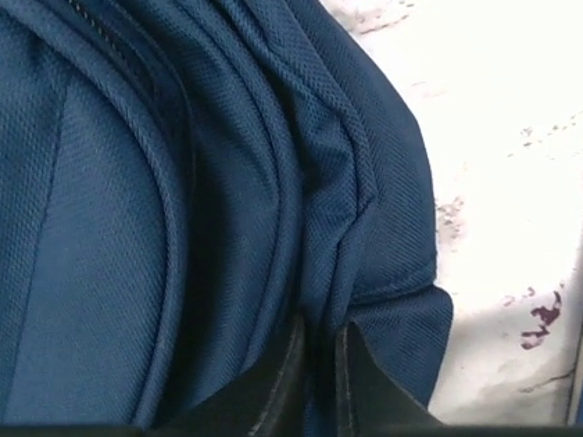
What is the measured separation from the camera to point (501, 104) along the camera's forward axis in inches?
6.14

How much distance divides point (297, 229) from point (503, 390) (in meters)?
0.114

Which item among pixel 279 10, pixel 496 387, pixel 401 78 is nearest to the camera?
pixel 279 10

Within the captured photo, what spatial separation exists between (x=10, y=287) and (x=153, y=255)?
0.148 ft

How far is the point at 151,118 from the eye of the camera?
0.132 meters

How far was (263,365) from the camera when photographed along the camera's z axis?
0.351 feet

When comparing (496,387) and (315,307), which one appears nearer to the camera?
(315,307)

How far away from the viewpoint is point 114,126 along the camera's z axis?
0.132 m

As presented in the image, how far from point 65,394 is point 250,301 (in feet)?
0.204

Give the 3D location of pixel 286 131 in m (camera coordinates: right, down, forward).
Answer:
(-0.001, -0.022, 0.141)

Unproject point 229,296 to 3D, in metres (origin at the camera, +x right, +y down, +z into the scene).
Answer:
(-0.017, 0.022, 0.151)

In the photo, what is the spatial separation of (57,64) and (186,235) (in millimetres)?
48

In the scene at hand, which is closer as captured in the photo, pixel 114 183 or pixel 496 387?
pixel 114 183

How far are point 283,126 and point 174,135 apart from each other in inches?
1.08

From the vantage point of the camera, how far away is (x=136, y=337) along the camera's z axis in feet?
0.481

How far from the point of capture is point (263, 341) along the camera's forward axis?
15.2 centimetres

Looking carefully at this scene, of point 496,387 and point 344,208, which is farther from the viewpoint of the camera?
point 496,387

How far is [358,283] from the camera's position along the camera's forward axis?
149 millimetres

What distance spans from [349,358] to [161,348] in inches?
2.35

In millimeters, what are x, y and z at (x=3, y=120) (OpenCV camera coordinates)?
(-66, -22, 134)

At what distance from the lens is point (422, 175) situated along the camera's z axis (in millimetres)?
149

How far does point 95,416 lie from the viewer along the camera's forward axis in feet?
0.522

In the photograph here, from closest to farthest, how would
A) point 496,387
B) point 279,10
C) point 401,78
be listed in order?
point 279,10, point 401,78, point 496,387
